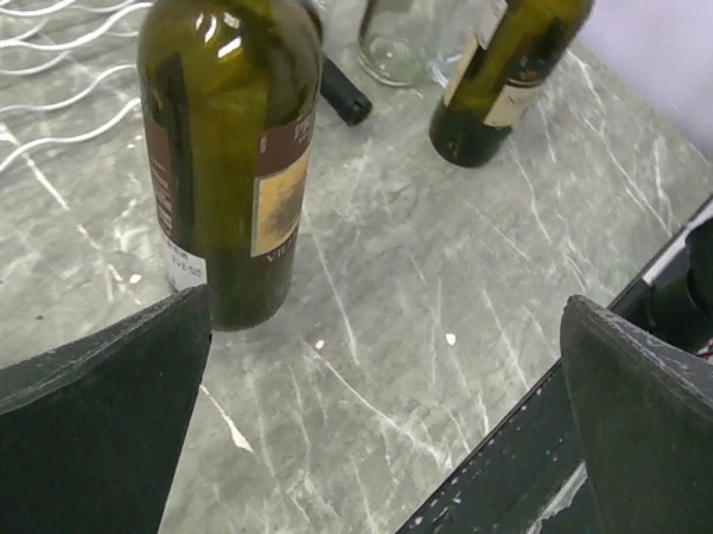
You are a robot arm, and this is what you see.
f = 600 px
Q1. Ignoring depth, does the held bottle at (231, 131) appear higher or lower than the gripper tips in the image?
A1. higher

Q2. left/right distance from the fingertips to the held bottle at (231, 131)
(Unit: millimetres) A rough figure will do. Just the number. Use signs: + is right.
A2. -64

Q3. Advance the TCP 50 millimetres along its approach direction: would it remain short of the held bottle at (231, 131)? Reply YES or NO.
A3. YES

